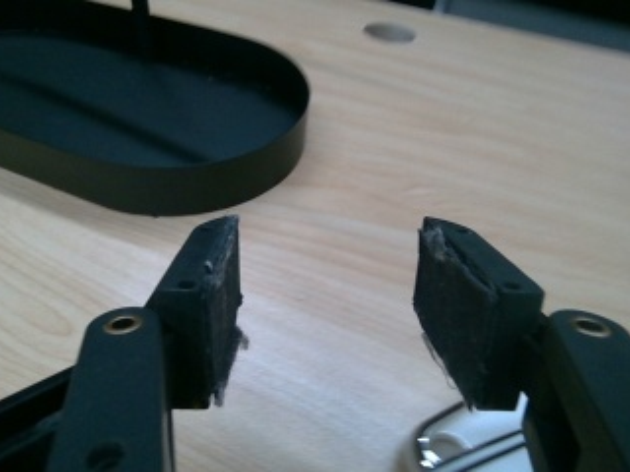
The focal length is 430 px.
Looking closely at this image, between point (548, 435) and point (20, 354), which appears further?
point (20, 354)

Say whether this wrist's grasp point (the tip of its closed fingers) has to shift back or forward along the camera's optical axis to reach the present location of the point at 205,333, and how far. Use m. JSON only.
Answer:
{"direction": "back", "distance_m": 0.038}

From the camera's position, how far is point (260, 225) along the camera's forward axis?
0.21 meters

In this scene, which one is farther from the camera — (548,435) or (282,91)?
(282,91)

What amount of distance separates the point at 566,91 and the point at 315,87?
206mm

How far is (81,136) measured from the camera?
0.24 metres

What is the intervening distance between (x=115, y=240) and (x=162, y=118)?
10.3cm

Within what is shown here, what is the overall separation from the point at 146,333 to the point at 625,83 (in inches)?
17.74

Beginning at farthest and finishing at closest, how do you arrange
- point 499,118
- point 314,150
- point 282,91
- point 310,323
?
point 499,118, point 282,91, point 314,150, point 310,323

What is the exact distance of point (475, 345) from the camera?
7.8cm

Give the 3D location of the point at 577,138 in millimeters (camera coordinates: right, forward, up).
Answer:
(180, 301, 67)

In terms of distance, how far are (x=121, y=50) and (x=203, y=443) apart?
0.973 feet

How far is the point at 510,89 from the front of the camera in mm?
346

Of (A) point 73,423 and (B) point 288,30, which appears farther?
(B) point 288,30

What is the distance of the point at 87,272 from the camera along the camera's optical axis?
17.8 centimetres

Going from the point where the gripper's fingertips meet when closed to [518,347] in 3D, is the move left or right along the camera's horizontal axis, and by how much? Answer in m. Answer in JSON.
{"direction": "right", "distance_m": 0.031}

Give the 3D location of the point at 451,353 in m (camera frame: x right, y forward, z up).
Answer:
(0.028, 0.088, -0.024)

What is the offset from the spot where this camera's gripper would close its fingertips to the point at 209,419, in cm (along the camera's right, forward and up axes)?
(-3.9, 2.9, -5.5)

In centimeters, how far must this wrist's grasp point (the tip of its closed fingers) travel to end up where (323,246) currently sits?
9.0

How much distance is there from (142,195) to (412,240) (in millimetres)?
130

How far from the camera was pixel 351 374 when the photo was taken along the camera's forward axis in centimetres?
15.9

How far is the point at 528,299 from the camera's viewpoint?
72 millimetres

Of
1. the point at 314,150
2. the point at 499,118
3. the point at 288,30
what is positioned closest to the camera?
the point at 314,150

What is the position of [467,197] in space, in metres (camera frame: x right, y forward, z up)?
(0.084, 0.241, 0.021)

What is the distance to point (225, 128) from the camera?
26.0 cm

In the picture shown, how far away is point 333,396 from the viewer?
5.99 inches

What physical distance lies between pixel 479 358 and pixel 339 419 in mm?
83
